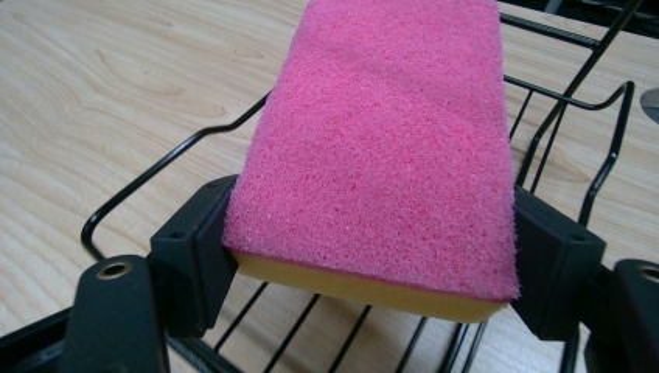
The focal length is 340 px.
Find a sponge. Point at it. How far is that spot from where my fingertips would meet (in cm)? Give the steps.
Where the fingertips would meet: at (355, 206), depth ≈ 11.2 cm
Sponge: at (369, 221), depth ≈ 7.9 cm
Forward = object depth - fingertip depth = 7.9 - 11.2 = -3.3 cm
Right of the fingertips ≈ 0.0 cm
Down from the fingertips ≈ 0.2 cm
Straight-line distance = √(forward² + right² + down²) = √((-3.3)² + 0.0² + 0.2²) = 3.3 cm
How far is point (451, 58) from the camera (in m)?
0.101
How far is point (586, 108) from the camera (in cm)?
17.3
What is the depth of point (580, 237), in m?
0.066
